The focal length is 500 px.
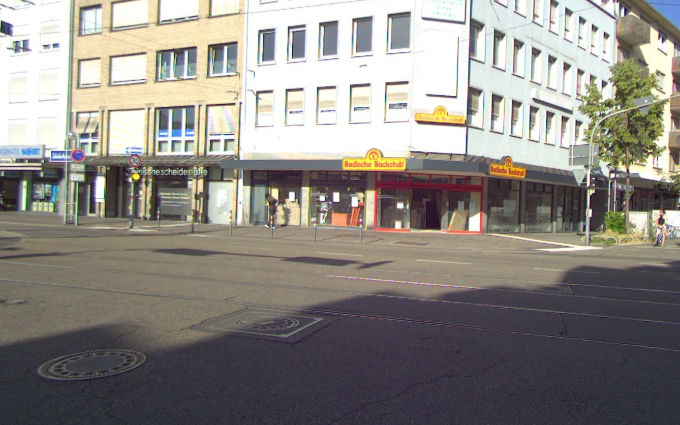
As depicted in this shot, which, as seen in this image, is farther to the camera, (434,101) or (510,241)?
(434,101)

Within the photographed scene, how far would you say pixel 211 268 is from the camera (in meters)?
9.37

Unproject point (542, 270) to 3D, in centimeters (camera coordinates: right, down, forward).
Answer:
(434, 119, 1045)

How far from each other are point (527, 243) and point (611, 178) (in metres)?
15.7

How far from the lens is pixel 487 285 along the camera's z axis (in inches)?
327

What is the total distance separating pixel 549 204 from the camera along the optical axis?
1117 inches

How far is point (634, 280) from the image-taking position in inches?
373

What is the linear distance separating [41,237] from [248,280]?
8.94m

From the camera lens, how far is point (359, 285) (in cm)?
805

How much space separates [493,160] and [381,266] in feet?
42.7

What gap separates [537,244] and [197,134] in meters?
18.5

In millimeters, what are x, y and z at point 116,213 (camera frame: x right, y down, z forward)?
(-12544, 31, 29283)

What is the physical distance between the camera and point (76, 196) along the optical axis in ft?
108

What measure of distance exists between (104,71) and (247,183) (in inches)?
488

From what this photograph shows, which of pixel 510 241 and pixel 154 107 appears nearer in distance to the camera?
pixel 510 241

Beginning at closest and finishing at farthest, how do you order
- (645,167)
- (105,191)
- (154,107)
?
(154,107), (105,191), (645,167)

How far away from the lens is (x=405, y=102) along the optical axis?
22.5 metres

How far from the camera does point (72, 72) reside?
32224 mm

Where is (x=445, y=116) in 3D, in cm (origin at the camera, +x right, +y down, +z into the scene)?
(481, -419, 2228)

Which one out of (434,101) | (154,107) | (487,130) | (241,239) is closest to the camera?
(241,239)

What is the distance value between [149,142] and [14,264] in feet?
70.5

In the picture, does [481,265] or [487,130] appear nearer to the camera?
[481,265]

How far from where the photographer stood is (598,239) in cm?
2181
